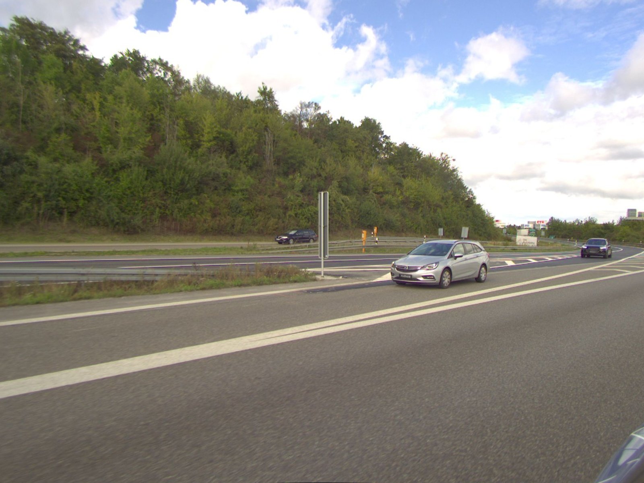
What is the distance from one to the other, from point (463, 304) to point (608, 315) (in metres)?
2.66

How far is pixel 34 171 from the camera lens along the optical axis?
31.7 m

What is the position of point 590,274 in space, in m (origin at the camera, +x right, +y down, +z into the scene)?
(11.48, 1.36, 17.06)

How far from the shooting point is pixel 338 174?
67153 millimetres

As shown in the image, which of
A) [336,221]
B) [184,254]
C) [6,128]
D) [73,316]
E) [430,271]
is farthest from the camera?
[336,221]

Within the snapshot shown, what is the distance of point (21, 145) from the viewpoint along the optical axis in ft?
111

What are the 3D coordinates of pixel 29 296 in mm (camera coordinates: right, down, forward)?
(-6386, 1156, 8780)

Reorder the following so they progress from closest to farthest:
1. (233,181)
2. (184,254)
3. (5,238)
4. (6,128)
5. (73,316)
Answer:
(73,316) < (184,254) < (5,238) < (6,128) < (233,181)

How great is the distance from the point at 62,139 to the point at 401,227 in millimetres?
48727

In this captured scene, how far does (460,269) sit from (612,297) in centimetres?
397

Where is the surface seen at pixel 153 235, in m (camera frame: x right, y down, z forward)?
(-15.27, -0.54, 36.21)

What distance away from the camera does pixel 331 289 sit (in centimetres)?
1164

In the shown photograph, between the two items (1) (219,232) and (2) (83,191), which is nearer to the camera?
(2) (83,191)

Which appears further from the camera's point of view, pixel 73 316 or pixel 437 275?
pixel 437 275

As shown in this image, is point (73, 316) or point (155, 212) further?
point (155, 212)

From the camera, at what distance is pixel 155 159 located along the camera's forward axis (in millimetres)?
40010

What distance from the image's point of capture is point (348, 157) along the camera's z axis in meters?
66.5

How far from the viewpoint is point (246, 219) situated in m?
44.1

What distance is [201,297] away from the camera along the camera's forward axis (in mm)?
9835

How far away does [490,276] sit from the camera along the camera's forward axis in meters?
16.0

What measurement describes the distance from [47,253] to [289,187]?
35.4m

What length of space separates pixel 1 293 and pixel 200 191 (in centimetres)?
3498

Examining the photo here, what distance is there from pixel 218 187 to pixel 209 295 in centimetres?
3595
